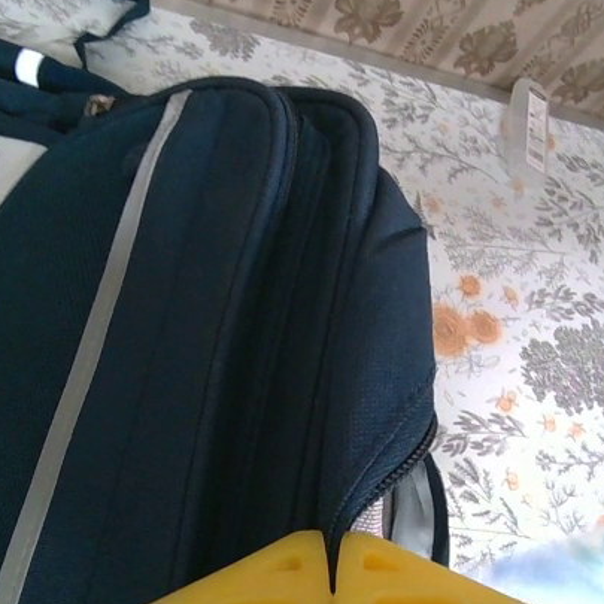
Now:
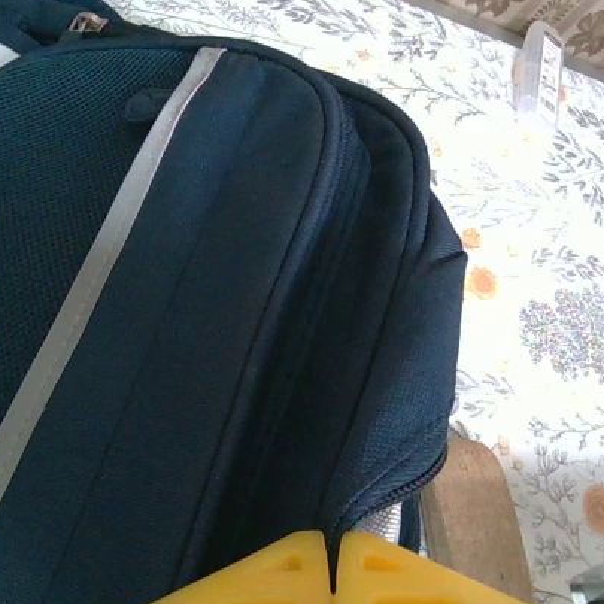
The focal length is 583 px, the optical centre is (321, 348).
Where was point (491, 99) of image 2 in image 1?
[482, 153]
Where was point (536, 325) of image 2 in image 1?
[538, 364]
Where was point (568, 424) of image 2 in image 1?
[576, 456]
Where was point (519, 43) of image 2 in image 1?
[506, 100]
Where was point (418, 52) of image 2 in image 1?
[410, 118]
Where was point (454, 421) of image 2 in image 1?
[462, 460]
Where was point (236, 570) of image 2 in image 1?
on the gripper
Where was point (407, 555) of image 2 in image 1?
on the gripper
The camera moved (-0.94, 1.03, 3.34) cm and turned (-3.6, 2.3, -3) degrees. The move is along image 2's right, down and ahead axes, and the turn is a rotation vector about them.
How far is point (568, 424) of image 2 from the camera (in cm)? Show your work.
In image 1: (576, 456)
Lens distortion: small
Without the rotation = (576, 456) rotated by (3.6, -2.3, 3) degrees = (541, 429)
Parallax in x = 541 - 568 = -27 px
Pixels from centre = 541 - 321 = 220 px
Depth = (focal length · move right - pixels from centre · move ahead) / parallax = (583 · (-0.94) - 220 · 3.34) / (-27) = (-548.02 - 734.8) / (-27) = -1282.82 / (-27) = 47.5 cm
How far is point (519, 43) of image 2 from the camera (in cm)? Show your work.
In image 1: (506, 100)
Lens distortion: small
Without the rotation = (506, 100) rotated by (3.6, -2.3, 3) degrees = (499, 69)
Parallax in y = 69 - 43 = 26 px
Pixels from centre = 69 - 348 = -279 px
Depth = (focal length · move down - pixels from centre · move ahead) / parallax = (583 · 1.03 - (-279) · 3.34) / 26 = (600.49 - (-931.86)) / 26 = 1532.35 / 26 = 58.9 cm
